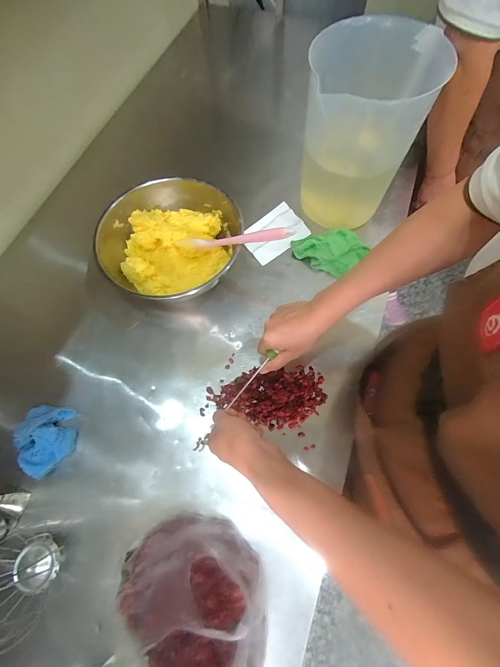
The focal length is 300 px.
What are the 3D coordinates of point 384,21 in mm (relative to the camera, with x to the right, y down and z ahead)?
(198, -460, 435)

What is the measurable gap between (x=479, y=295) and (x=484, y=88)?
59.2cm

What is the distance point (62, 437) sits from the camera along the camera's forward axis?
476mm

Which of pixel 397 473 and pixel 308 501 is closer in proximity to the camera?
pixel 308 501

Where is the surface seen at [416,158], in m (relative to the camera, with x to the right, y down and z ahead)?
(0.369, -0.386, 0.653)

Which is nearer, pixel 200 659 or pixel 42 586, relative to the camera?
pixel 200 659

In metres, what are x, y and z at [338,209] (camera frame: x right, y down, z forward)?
(0.179, -0.253, 0.601)

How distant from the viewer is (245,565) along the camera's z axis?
390mm

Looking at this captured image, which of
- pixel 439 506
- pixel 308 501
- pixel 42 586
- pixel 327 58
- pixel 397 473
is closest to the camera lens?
pixel 308 501

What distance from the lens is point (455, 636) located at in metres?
0.181

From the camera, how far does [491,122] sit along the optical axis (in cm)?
60.6

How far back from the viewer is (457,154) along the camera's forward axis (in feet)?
2.153

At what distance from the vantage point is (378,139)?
18.60 inches

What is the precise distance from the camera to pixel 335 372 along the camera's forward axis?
52.0 centimetres

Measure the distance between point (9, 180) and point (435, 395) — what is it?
0.940 metres

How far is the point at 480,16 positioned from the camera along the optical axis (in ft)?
1.516

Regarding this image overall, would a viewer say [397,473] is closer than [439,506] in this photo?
No

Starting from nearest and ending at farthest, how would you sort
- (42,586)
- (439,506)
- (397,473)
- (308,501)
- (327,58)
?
(308,501)
(439,506)
(397,473)
(42,586)
(327,58)

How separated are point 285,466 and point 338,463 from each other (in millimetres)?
204

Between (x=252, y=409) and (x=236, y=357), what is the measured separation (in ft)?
0.330

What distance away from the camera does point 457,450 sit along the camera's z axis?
0.233 metres

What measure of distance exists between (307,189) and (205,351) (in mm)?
383

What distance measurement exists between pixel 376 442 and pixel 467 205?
28.8 cm
